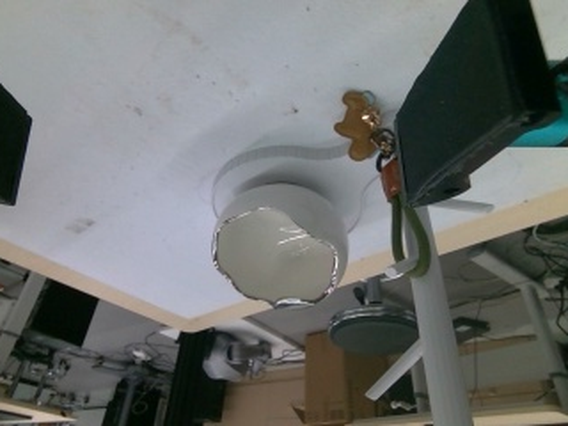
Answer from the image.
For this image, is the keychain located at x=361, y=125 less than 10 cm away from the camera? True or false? false
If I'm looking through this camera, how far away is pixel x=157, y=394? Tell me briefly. The camera sees pixel x=157, y=394 at a depth of 385.2 cm.
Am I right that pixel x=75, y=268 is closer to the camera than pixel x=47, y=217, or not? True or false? false
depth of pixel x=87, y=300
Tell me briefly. The camera sees pixel x=87, y=300 at a depth of 214.8 cm.
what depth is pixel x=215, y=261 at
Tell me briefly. Measured from the camera, pixel x=215, y=261 is 38.6 cm away.
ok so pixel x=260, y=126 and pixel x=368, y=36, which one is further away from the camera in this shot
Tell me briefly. Of pixel x=260, y=126 and pixel x=368, y=36, the one with the larger depth is pixel x=260, y=126.
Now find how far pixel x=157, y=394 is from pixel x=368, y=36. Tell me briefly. Pixel x=368, y=36 and pixel x=157, y=394 sit about 431.1 cm from each other.
